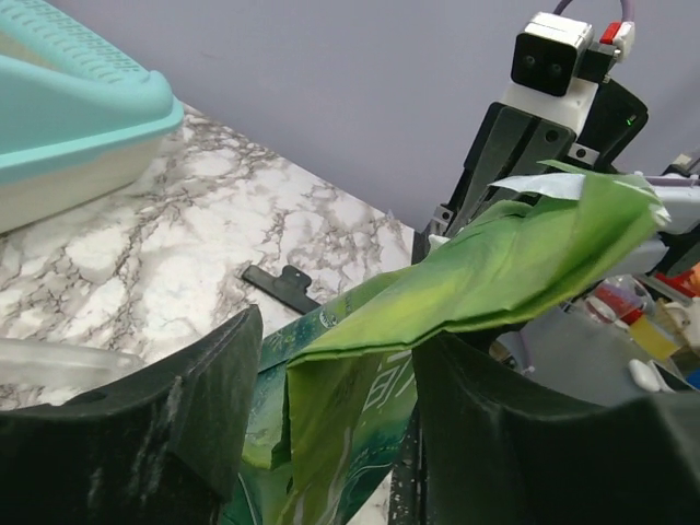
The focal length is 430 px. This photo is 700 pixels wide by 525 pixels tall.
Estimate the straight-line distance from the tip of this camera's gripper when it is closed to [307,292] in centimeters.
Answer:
35.8

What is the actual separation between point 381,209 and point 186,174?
372 millimetres

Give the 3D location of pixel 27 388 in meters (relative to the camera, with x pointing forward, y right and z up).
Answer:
(0.288, -0.221, -0.082)

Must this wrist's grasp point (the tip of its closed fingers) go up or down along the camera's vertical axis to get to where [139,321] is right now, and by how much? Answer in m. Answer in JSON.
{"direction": "down", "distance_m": 0.027}

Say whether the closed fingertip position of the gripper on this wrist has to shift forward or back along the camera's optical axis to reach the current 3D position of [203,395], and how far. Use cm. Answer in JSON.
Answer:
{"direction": "back", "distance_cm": 5.6}

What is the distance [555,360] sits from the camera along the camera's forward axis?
655 millimetres

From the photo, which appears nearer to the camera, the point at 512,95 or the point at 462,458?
the point at 462,458

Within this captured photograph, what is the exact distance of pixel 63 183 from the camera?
37.3 centimetres

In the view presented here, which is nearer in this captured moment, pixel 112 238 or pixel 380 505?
pixel 380 505

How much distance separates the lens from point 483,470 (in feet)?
0.223

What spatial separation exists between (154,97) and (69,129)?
119 millimetres

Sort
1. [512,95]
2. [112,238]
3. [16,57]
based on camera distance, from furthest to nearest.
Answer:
[16,57] > [112,238] > [512,95]

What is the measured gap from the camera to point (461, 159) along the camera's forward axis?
74.5 cm

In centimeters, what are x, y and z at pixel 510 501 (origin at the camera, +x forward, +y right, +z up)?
(6.3, 2.3, -3.5)

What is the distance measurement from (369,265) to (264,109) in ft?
1.150

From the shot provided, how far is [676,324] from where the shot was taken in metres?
2.278

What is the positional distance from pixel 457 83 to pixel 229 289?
49.3 centimetres

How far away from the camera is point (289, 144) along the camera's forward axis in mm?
770

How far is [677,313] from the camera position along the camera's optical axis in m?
2.307

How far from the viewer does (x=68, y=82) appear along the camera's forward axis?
0.335 m

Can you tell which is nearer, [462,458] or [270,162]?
[462,458]

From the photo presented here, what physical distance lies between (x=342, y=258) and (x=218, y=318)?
0.225 m

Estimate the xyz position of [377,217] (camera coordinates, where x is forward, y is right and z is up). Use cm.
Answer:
(74.1, 4.3, 8.7)

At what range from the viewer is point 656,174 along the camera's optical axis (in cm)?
70.0

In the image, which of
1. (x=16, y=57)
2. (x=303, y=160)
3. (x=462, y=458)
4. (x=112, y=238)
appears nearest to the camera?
(x=462, y=458)

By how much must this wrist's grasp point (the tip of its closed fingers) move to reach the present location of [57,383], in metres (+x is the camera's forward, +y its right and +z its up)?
(0.138, -0.194, -0.060)

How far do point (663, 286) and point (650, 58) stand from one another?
87.7 centimetres
